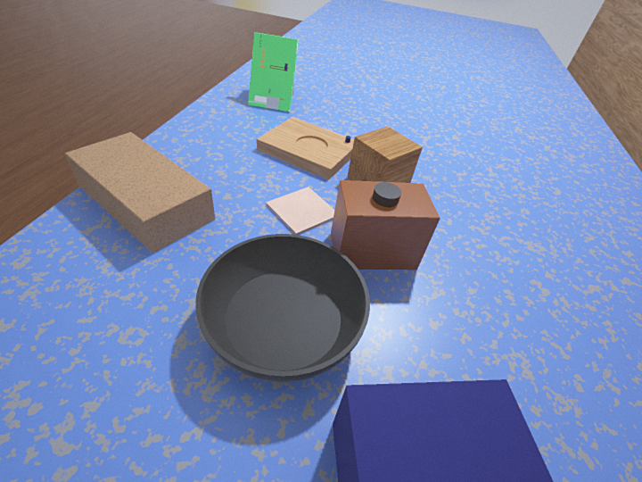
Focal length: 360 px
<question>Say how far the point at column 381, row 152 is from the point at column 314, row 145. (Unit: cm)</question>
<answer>11.1</answer>
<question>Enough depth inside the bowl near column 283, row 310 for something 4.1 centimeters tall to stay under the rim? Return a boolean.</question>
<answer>false</answer>
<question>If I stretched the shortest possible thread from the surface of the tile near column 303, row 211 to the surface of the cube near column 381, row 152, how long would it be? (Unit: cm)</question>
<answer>5.6</answer>
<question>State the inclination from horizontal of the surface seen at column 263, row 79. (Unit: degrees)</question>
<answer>65</answer>
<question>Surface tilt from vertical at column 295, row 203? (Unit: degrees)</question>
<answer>90</answer>
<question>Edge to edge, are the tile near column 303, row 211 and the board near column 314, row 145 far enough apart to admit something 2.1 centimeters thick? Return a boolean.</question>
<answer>true</answer>
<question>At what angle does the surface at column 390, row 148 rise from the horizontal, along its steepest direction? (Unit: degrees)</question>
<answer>0</answer>
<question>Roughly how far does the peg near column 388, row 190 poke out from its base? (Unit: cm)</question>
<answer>0.9</answer>
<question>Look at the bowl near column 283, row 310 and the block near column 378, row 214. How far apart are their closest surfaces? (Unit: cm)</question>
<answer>1.1</answer>
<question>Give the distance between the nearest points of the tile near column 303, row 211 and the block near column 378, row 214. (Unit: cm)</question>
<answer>1.5</answer>
